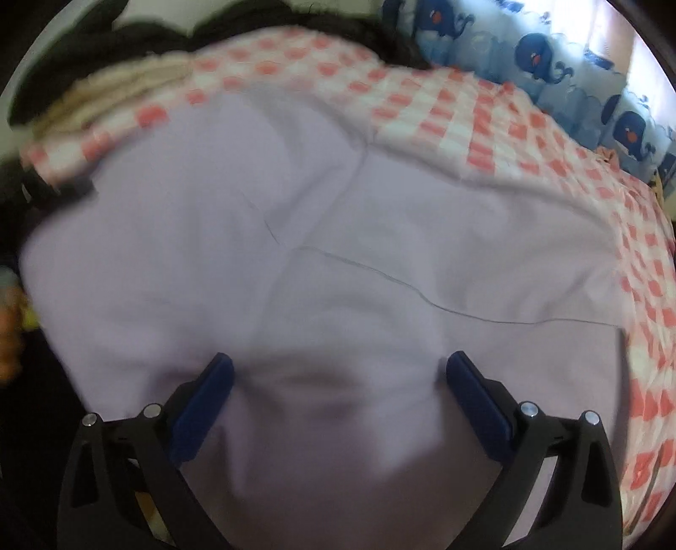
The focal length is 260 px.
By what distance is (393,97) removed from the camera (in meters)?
0.504

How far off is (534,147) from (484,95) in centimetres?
25.4

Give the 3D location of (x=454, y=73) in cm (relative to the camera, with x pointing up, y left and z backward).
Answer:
(72.9, -40.0, -61.3)

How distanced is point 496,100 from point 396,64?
0.354 meters

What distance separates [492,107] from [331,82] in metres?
0.457

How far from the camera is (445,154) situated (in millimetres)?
329

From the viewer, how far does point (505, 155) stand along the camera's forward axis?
15.59 inches

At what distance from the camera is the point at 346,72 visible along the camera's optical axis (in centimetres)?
53.7

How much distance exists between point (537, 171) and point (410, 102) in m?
0.330

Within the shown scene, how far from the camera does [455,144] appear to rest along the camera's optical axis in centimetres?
36.6

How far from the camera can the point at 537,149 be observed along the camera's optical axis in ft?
1.488

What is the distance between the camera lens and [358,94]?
497 millimetres

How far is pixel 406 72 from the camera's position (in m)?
0.587

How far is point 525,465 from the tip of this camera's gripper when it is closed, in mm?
100

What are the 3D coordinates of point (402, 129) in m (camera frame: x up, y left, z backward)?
(0.256, -0.105, -0.367)

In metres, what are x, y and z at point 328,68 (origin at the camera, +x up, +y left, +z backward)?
(0.575, 0.029, -0.519)

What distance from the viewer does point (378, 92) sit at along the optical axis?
1.699 ft

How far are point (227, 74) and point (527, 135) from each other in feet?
2.518

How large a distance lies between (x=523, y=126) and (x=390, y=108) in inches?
16.07
